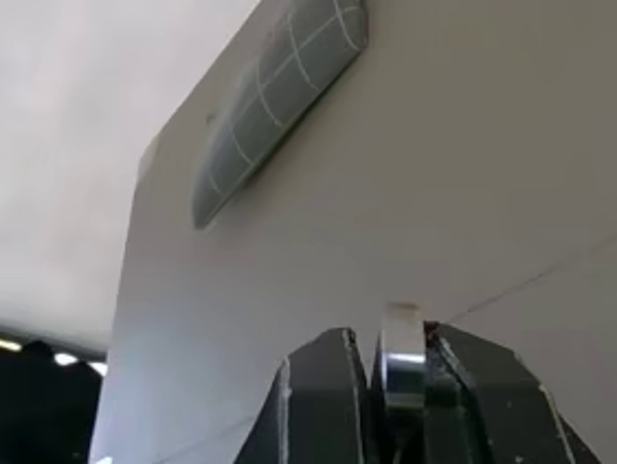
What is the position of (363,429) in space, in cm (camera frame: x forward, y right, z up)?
(7.0, 0.5, -1.6)

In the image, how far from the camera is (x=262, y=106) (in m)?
0.60

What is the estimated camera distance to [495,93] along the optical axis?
0.41 metres

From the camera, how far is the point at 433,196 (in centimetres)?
43.2

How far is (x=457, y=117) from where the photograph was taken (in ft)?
1.42

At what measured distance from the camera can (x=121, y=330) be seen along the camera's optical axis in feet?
2.89

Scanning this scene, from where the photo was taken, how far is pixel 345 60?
552 millimetres

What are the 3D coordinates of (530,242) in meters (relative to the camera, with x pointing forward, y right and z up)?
(0.355, 0.091, -0.005)

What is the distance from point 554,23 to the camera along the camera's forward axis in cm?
38.7

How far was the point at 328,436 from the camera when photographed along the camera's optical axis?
0.227 feet

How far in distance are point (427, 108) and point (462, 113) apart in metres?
0.03

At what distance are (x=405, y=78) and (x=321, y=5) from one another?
0.10 metres

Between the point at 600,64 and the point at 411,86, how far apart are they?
0.15 m

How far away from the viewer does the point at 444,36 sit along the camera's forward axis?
46.7 centimetres

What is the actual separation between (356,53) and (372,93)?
38 millimetres

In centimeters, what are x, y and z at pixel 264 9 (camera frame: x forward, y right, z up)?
(74.4, -3.7, 18.6)
